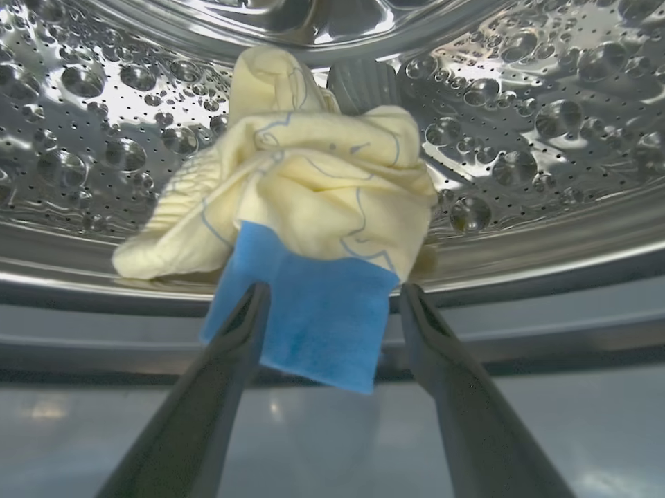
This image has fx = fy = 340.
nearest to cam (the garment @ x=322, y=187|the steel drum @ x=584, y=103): The garment
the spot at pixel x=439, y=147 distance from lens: 23.6cm
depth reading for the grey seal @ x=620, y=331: 10.2cm
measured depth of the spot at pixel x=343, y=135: 14.9cm
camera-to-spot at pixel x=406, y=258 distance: 13.1cm
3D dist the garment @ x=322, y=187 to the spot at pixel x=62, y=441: 11.8cm
